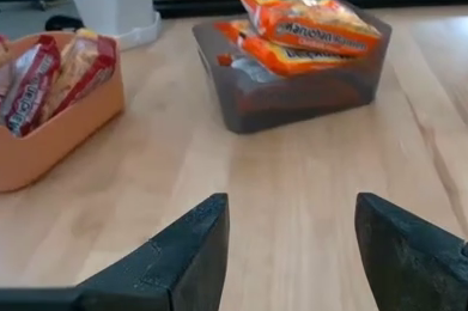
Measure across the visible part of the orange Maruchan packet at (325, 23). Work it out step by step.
True span ≈ 13.4 cm
Endpoints: (248, 12), (378, 32)
Span in the image = sqrt((378 - 248)^2 + (32 - 12)^2) = 132 px
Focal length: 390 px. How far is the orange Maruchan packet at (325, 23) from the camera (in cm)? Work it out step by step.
Distance from the camera = focal length * true span / span in the image = 390 * 13.4 / 132 = 39.6 cm
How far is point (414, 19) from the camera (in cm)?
62.9
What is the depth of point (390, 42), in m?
0.566
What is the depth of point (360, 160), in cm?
35.9
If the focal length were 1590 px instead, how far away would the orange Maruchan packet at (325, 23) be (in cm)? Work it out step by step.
Distance from the camera = focal length * true span / span in the image = 1590 * 13.4 / 132 = 161.4 cm
